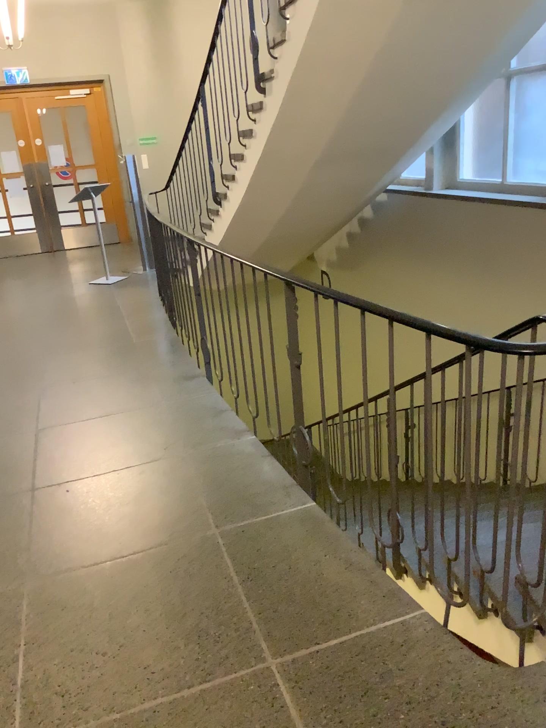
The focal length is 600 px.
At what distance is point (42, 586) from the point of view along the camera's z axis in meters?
2.10

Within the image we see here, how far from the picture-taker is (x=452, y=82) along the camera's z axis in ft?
12.6

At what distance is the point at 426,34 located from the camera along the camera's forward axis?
3.30 meters

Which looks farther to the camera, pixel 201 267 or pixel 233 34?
pixel 233 34

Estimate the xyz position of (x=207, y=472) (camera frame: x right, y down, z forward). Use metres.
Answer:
(-0.29, 0.53, 2.75)

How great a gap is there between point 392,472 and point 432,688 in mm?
863

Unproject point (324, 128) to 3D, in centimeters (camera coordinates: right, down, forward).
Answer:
(35, -152, 403)

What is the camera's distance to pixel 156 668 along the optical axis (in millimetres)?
1722

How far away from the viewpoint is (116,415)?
343 centimetres

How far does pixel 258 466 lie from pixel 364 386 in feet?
2.96

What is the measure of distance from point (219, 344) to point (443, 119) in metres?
2.47

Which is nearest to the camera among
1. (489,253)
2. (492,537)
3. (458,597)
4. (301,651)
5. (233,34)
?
(301,651)

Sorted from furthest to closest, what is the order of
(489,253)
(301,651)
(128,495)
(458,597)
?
(489,253) → (128,495) → (458,597) → (301,651)

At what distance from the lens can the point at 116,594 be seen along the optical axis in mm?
2025

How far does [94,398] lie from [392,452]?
6.86 ft

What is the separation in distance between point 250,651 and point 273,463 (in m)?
1.10

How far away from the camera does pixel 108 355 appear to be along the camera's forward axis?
14.6 ft

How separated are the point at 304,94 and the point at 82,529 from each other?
2.83 m

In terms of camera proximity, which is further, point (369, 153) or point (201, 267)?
point (369, 153)

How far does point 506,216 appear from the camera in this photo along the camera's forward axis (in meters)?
4.60

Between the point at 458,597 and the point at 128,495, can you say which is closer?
the point at 458,597

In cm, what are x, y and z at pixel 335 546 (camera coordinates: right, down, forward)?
(23, 68, 216)

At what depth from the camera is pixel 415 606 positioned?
189 cm
